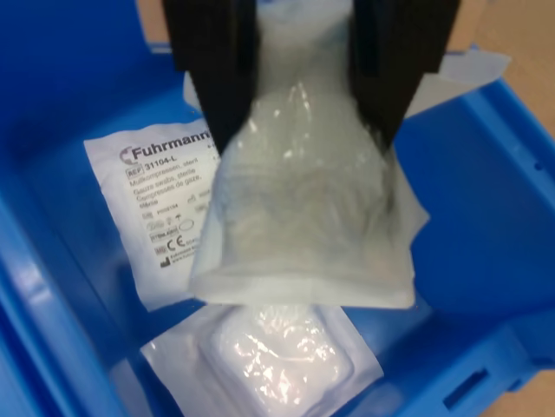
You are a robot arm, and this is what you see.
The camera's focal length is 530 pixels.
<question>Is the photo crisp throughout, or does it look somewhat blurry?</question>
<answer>It looks somewhat soft and blurry, especially on the package held by the gripper.</answer>
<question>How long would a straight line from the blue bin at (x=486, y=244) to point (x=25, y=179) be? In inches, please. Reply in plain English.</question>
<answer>I'd say 8.2 in.</answer>
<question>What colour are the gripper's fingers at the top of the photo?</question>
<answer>Black</answer>
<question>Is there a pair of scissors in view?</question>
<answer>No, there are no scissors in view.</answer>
